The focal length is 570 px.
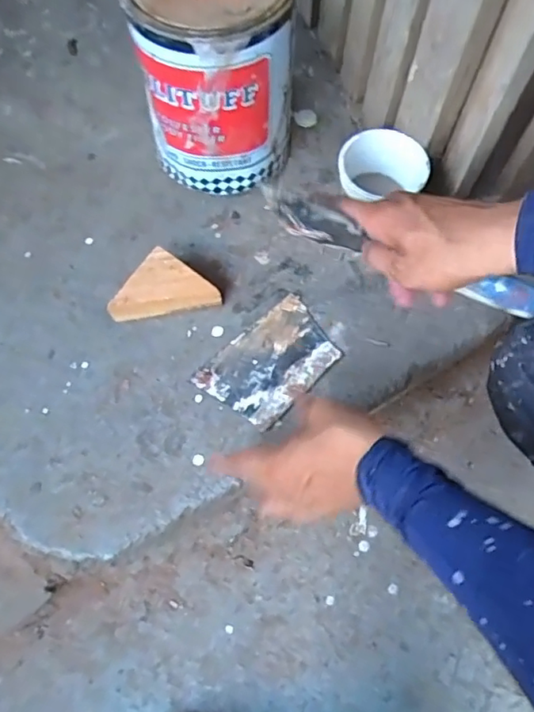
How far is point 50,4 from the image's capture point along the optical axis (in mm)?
811

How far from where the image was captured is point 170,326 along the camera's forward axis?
61.9cm

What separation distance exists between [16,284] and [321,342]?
347mm

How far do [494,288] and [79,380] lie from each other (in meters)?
0.418

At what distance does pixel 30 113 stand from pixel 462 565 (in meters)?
0.717

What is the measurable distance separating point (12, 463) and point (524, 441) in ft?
1.622

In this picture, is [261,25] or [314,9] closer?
[261,25]

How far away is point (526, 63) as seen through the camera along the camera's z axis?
47.7 cm

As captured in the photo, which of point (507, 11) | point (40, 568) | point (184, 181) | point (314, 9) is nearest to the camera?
point (507, 11)

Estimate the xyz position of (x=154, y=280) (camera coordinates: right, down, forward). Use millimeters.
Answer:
(-117, -79, 590)

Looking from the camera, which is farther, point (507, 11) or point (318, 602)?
point (318, 602)

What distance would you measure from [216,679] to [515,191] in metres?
0.627

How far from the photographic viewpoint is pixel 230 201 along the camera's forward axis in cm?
66.9

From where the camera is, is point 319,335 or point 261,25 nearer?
point 261,25

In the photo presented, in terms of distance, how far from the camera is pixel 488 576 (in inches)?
12.36

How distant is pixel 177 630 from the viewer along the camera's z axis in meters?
0.614

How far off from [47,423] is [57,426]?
0.034ft

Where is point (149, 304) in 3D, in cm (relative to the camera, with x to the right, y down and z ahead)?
(-12.2, -5.4, 58.6)

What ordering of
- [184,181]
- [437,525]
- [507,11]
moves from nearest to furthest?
[437,525], [507,11], [184,181]

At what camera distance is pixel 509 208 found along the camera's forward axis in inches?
14.99

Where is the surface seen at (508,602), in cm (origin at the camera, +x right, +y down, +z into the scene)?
(12.8, 13.1, 29.9)

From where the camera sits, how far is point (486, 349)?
659 mm

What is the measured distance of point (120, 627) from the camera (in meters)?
0.619
